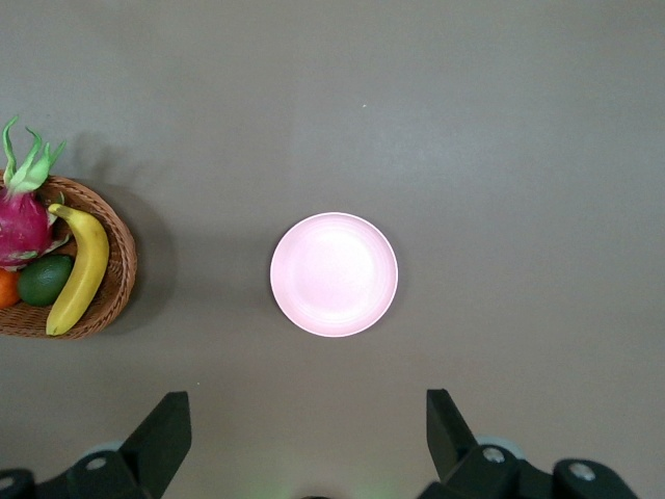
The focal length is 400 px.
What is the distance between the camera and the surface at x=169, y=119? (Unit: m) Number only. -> 0.611
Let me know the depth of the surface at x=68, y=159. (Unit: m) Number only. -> 0.624
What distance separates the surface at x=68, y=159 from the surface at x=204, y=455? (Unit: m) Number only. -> 0.543
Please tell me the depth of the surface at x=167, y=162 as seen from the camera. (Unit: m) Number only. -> 0.622
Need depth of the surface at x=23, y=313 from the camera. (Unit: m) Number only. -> 0.618
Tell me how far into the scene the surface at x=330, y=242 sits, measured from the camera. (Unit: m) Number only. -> 0.630
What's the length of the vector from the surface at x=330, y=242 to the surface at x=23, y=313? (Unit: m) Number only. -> 0.490
